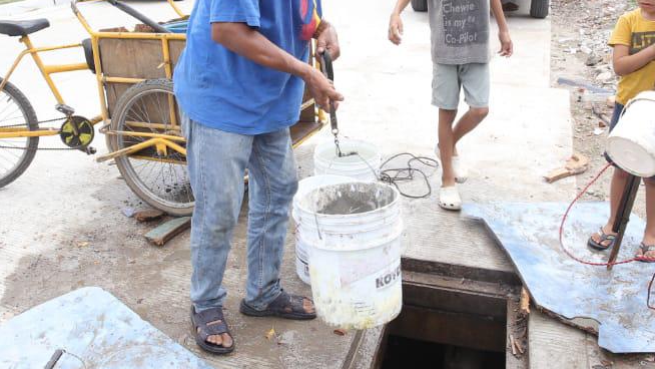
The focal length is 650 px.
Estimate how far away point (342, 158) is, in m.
3.381
